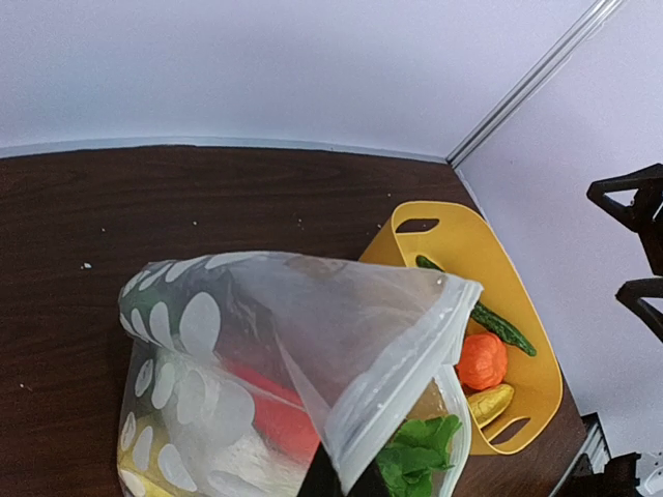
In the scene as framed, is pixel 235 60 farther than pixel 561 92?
No

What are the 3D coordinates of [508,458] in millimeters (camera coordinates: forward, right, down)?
(427, 254, 301)

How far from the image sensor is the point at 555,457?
0.47m

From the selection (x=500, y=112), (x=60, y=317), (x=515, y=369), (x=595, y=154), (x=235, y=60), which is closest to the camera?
(x=60, y=317)

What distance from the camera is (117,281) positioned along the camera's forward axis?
0.31 meters

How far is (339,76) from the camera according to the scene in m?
0.48

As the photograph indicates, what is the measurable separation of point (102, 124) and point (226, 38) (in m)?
0.20

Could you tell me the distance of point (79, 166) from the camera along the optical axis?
344mm

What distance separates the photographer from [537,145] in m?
0.66

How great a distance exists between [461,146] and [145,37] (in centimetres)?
71.2

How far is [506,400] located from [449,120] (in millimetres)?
564

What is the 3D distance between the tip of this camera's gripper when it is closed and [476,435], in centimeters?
26.0

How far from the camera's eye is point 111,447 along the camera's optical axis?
0.23m

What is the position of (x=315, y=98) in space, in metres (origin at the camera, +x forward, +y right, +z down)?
(0.511, -0.039, -0.253)

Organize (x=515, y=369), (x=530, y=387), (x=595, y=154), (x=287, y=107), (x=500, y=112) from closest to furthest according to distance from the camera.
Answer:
(x=530, y=387) → (x=515, y=369) → (x=287, y=107) → (x=595, y=154) → (x=500, y=112)

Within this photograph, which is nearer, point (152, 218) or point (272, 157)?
point (152, 218)

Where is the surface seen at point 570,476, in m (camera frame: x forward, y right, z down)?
(0.463, 0.427, 0.404)

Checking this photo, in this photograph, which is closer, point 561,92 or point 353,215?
point 353,215

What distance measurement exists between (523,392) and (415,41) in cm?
55.4

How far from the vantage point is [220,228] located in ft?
1.32

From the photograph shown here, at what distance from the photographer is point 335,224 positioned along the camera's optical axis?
1.640ft

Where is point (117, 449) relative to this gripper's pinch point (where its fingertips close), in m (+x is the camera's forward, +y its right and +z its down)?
(0.137, -0.195, 0.113)

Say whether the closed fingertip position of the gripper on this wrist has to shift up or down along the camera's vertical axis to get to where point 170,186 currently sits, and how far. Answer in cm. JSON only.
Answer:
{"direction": "up", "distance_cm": 14.4}

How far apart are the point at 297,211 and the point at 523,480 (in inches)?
21.35

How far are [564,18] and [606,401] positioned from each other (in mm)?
816

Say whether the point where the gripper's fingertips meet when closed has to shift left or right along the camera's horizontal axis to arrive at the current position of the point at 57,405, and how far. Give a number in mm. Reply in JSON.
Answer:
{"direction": "left", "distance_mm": 254}

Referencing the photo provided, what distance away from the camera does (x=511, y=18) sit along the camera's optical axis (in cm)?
46.7
